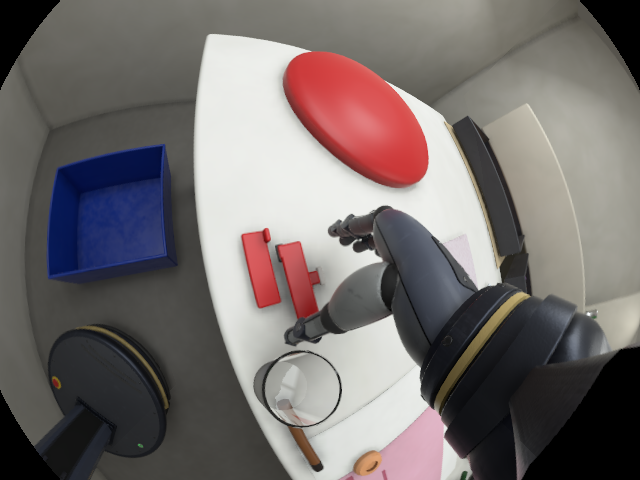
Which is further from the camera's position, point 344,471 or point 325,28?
point 325,28

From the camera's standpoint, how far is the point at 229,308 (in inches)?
8.03

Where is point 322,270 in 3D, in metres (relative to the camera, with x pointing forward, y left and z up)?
(0.258, -0.003, -0.037)

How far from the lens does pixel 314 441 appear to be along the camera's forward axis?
0.196m

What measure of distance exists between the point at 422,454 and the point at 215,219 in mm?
637

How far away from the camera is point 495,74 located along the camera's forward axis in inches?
36.11

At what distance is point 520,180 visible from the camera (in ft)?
2.672

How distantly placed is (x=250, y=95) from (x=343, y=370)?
0.439 meters

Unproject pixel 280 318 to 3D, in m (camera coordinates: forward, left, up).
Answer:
(0.229, 0.045, -0.089)

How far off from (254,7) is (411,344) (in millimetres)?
1220

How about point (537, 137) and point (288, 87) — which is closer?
point (288, 87)

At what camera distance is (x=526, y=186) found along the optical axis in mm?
788

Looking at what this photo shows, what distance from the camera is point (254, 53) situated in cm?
31.1

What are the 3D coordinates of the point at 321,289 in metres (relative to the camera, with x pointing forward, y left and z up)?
(0.264, -0.002, -0.062)

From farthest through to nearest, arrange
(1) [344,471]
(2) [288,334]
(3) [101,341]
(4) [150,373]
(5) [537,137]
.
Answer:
(5) [537,137] → (4) [150,373] → (3) [101,341] → (1) [344,471] → (2) [288,334]

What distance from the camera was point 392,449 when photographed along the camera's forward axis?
0.796ft

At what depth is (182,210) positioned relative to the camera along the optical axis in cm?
84.1

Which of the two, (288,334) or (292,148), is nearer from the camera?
(288,334)

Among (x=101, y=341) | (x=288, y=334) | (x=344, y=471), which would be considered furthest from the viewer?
(x=101, y=341)

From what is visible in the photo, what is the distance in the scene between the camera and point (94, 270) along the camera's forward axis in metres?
0.414

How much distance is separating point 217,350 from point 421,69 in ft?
6.991

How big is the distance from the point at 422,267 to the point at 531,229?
1.390m

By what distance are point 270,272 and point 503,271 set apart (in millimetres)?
1881
